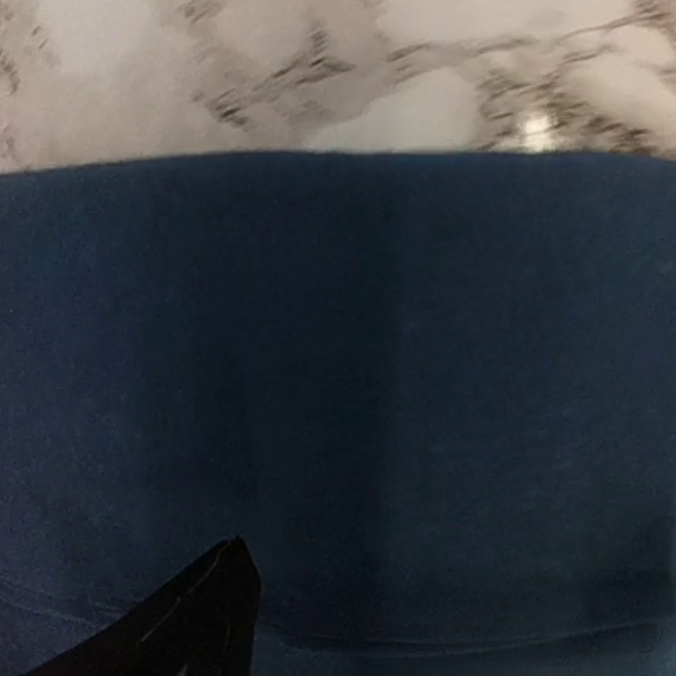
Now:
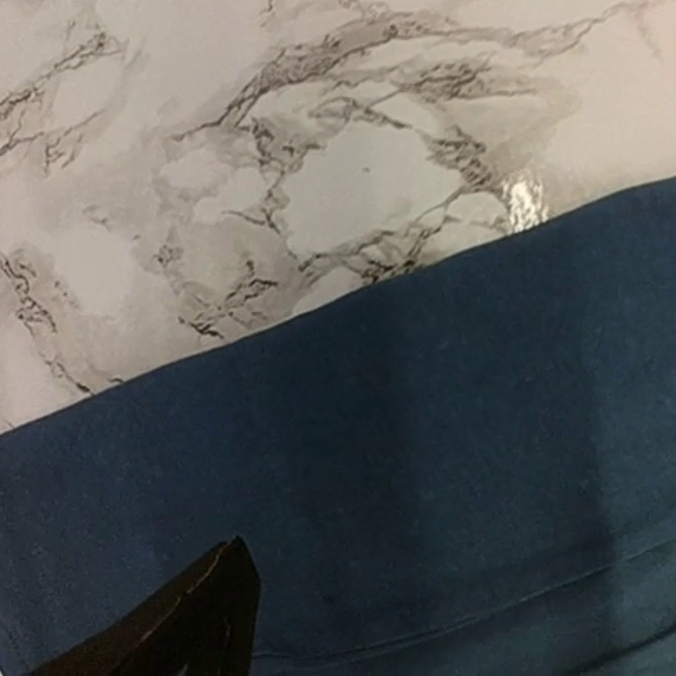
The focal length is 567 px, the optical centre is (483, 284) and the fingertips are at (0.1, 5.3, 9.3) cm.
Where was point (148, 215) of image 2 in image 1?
out of view
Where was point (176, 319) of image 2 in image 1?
[189, 95]
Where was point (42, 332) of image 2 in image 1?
out of view
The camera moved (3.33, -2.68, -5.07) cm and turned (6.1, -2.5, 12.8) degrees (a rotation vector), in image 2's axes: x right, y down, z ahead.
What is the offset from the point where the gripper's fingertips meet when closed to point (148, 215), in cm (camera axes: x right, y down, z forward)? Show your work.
Same point in image 1: out of view, so can't triangulate
Depth ≈ 17.1 cm
Right of the camera ≈ -11.6 cm
Down from the camera ≈ -2.4 cm
Offset = (right, down, depth) - fingertips = (-11.6, -2.4, 17.1) - (0.1, 5.3, 9.3) = (-11.7, -7.7, 7.8) cm
Between the fingers? no
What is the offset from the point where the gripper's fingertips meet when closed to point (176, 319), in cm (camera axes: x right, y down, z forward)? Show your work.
Same point in image 1: (189, 95)
Lens distortion: too large to triangulate
Depth ≈ 16.8 cm
Right of the camera ≈ -10.1 cm
Down from the camera ≈ 1.1 cm
Offset = (right, down, depth) - fingertips = (-10.1, 1.1, 16.8) - (0.1, 5.3, 9.3) = (-10.2, -4.2, 7.5) cm
Between the fingers? no
